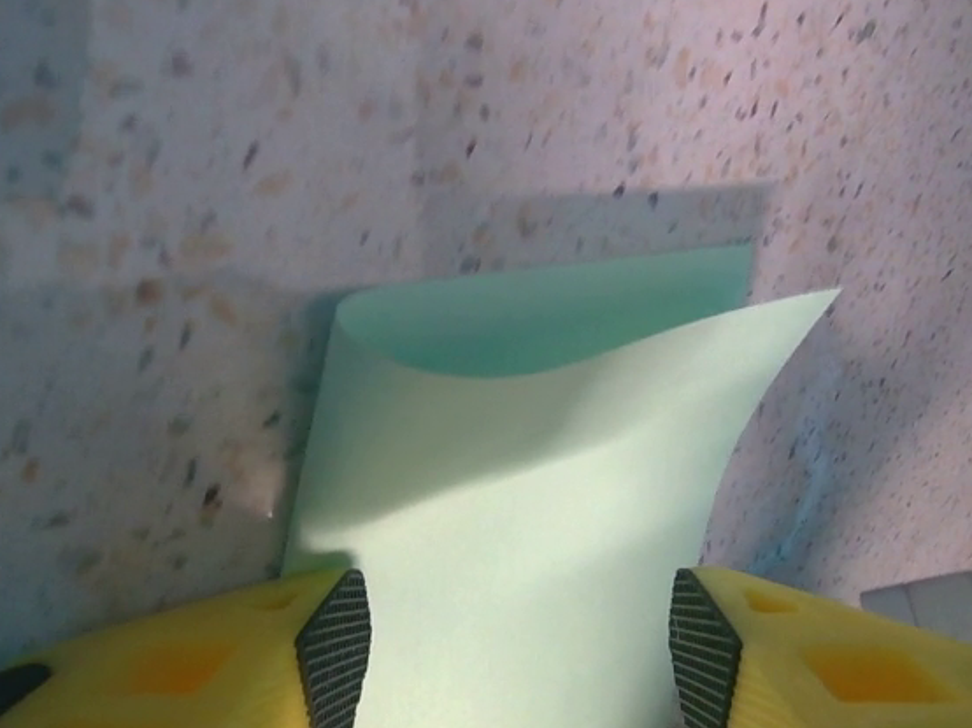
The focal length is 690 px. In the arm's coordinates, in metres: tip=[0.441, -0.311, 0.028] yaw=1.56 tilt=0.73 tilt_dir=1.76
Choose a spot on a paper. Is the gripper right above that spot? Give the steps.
Paper: pixel (525, 432)
Going straight down, the gripper lands at: (452, 545)
Gap right in the image ≈ 0.014 m
Gap up in the image ≈ 0.015 m
Image right, in the arm's axes = (cos(yaw), sin(yaw)) = (cos(1.56), sin(1.56)) = (0.011, 1.000)
Image up, in the arm's axes = (-sin(yaw), cos(yaw)) = (-1.000, 0.011)
Move = gap right * image right + gap up * image up = 0.014 * (0.011, 1.000) + 0.015 * (-1.000, 0.011) = (-0.015, 0.014) m
New position = tip + move = (0.441, -0.311) + (-0.015, 0.014) = (0.426, -0.297) m
Distance to move = sqrt((-0.015)^2 + 0.014^2) = 0.021 m
Lined up (within 0.02 m)? 0.021 >= 0.02, so no
